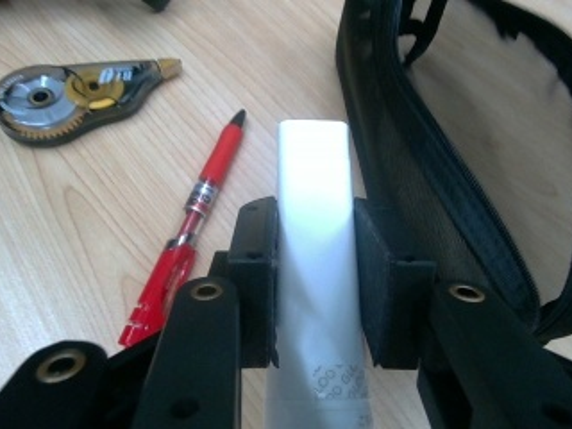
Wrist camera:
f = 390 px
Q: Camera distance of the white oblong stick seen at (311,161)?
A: 4.5 inches from the camera.
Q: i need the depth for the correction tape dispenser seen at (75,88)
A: I'd say 8.1 inches.
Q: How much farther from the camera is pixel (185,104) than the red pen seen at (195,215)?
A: Depth difference is 1.8 inches.
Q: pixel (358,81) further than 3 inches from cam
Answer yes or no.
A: Yes
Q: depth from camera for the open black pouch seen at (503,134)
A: Somewhere near 9.9 inches.
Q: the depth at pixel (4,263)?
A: Roughly 6.6 inches from the viewpoint.
